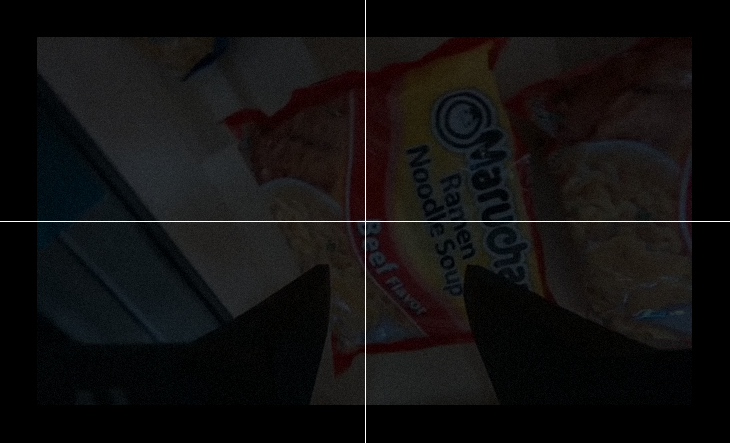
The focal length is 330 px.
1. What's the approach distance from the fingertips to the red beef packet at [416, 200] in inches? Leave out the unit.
0.9
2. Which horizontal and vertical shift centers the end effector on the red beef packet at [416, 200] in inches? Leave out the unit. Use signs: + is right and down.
[0.3, -0.8]
